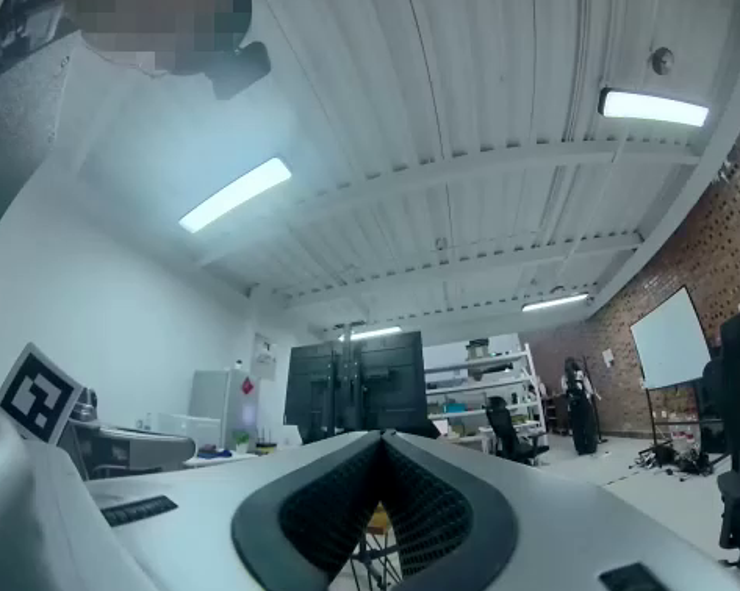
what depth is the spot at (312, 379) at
6.2 feet
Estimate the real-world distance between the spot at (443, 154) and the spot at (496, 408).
9.6 feet
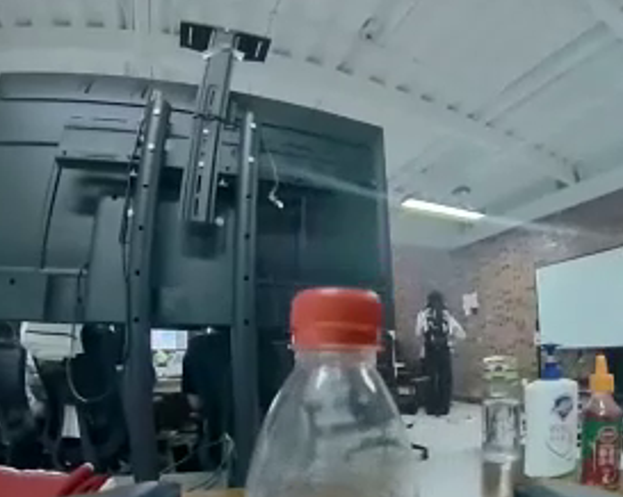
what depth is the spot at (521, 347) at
13.1 feet
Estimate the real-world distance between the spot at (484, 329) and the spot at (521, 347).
2.4 feet
